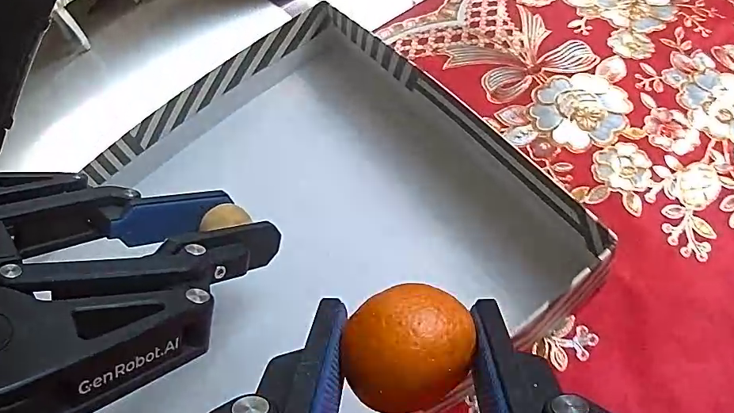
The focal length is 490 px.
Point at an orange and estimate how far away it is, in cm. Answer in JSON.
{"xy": [409, 342], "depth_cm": 10.3}
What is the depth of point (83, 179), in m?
0.170
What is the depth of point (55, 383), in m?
0.079
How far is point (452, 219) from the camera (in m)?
0.217
